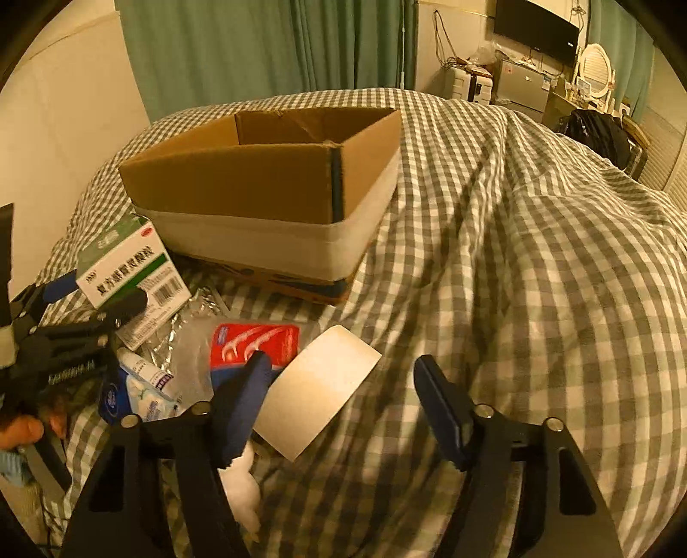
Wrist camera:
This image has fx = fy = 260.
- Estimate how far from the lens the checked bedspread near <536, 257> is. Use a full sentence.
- Seen from the camera, the checked bedspread near <536, 257> lies at a depth of 164 millimeters.
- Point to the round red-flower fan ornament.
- I can't tell, because I don't see any round red-flower fan ornament.
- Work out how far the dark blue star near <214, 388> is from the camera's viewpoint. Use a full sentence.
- No dark blue star in view, so I can't say.
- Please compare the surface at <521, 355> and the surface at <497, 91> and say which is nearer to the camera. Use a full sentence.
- Between the surface at <521, 355> and the surface at <497, 91>, the lens is nearest to the surface at <521, 355>.
